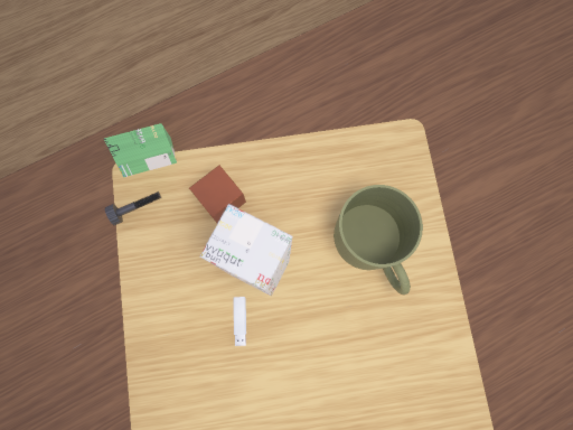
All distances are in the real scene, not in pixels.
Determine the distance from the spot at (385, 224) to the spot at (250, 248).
24.7 cm

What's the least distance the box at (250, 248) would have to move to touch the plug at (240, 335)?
1.4 cm

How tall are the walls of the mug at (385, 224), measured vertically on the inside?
7.1 cm

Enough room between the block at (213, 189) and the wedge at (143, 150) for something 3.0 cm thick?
yep

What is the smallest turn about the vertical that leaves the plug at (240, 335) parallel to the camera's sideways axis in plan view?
87 degrees

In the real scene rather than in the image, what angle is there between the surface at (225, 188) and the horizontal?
0 degrees

